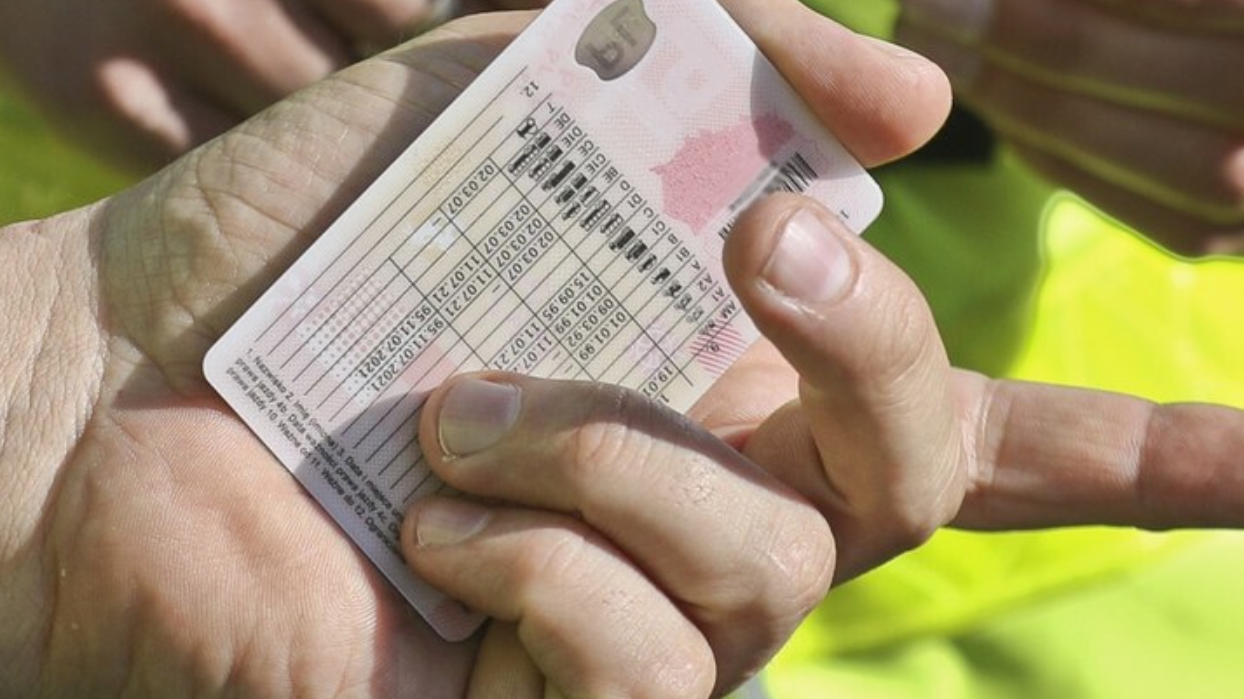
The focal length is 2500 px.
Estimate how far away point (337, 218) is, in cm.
34.2
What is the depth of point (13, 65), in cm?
38.2
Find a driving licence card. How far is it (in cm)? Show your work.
Location: (538, 239)
Edge pixels: (283, 461), (758, 53)
Size in pixels = √((758 − 283)² + (461 − 53)²) = 626 px
True size ≈ 8.5 cm
Distance = focal length × true size / size in pixels = 2500 × 8.5 / 626 = 33.9 cm
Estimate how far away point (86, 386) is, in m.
0.346
